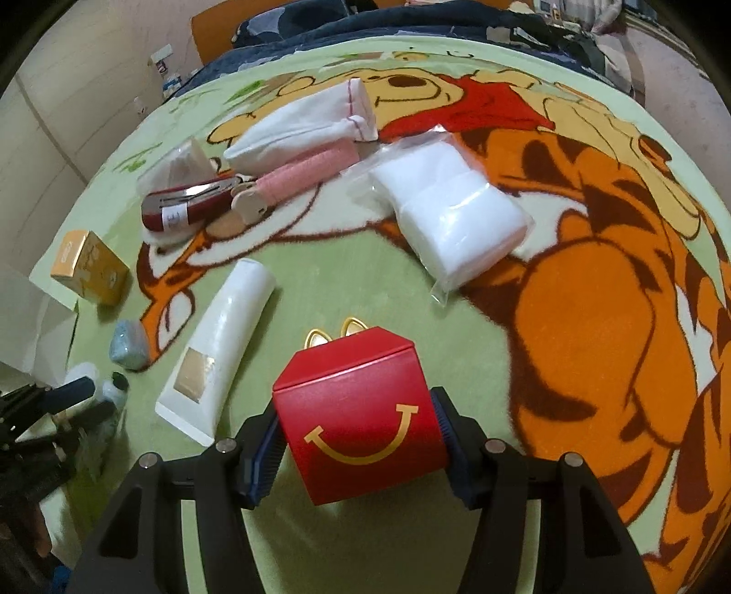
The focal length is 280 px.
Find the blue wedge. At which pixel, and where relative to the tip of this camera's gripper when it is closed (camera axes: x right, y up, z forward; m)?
(129, 350), offset (-0.170, 0.011, 0.026)

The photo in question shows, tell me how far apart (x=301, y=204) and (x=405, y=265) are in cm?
9.7

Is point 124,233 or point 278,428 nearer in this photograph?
point 278,428

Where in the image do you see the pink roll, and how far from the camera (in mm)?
[305, 167], 192 mm

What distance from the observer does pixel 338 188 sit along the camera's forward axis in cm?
19.8

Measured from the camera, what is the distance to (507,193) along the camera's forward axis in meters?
0.171

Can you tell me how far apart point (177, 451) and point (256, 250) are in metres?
0.145

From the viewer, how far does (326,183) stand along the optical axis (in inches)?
7.97

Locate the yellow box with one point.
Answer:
[91,267]

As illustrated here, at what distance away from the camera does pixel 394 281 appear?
157 millimetres

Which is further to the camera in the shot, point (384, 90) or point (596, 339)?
point (384, 90)

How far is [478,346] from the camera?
0.134 metres

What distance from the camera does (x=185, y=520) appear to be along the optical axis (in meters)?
0.109

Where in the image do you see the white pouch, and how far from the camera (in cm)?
[305,126], 18.0 cm

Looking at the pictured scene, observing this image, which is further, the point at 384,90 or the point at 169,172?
the point at 384,90

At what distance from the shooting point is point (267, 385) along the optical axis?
0.466 feet

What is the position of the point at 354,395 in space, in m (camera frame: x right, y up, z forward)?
(-0.002, -0.025, 0.086)

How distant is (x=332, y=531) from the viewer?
10.5cm

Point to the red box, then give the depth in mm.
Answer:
(360, 425), 83 mm

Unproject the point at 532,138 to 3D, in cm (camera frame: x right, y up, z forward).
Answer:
(17.0, 17.4, 19.6)

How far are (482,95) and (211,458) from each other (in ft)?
1.392

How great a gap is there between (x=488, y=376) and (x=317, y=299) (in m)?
0.102

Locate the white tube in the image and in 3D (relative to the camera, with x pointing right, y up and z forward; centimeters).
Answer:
(223, 347), at (-7.1, -1.7, 13.4)
